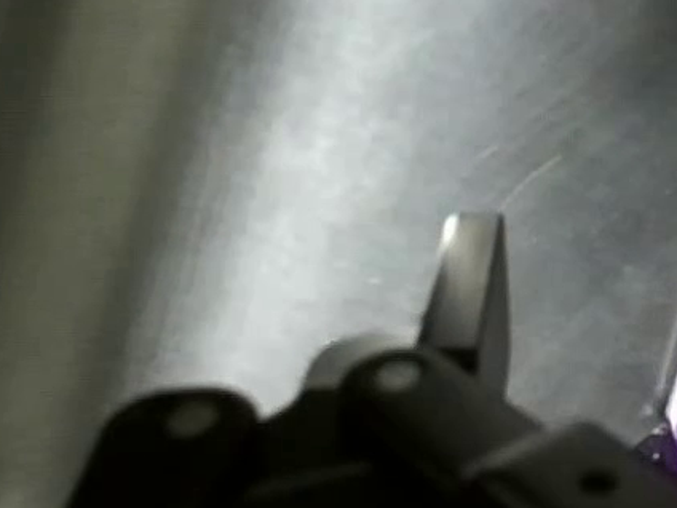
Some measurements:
Report the depth value at the spot at (556, 446).
99 mm.
What's the depth to the spot at (652, 112)?
200 mm.
camera to the spot at (425, 93) distance pls
203 mm.
At what distance from the camera does the spot at (96, 317) appear?
227 mm.
If I'm looking through this camera, how far away is the spot at (530, 200)?
214 mm.
Checking: how far is the spot at (115, 51) from my camera right now?
192 mm.
